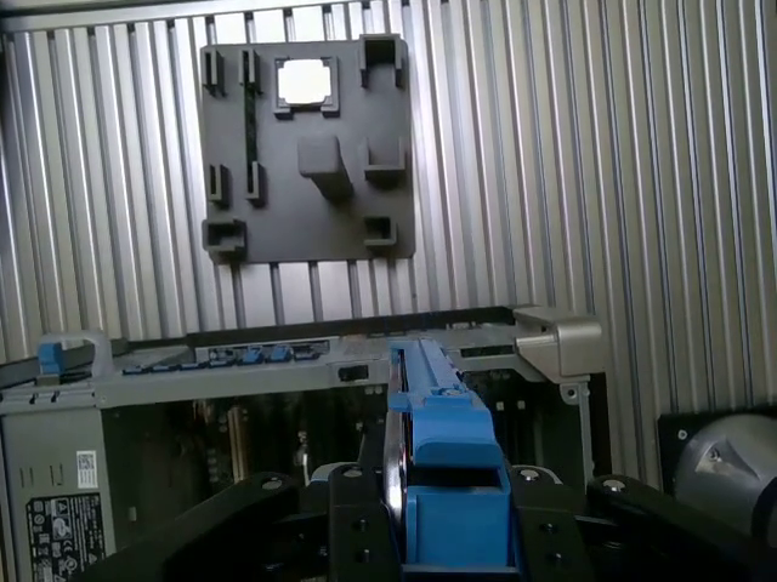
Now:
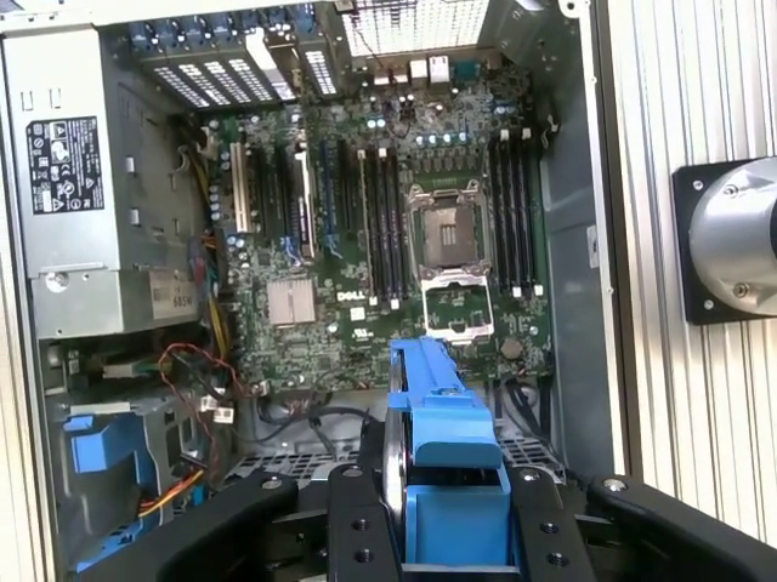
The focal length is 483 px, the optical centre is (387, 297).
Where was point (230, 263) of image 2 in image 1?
hidden
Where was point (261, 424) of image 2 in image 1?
out of view
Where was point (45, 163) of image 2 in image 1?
[46, 539]
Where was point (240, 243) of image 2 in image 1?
hidden
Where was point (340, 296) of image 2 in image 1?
hidden
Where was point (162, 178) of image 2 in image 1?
[162, 489]
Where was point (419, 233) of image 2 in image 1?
hidden
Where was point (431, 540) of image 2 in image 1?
moved
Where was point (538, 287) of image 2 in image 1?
hidden
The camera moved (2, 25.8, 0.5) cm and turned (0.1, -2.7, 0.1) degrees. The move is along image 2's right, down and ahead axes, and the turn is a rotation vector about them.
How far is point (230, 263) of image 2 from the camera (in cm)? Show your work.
Same point in image 1: hidden, so can't triangulate
Depth by eye ~ 47.6 cm
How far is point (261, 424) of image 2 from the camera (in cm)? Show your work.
Same point in image 1: out of view, so can't triangulate
Depth by eye ~ 49.4 cm
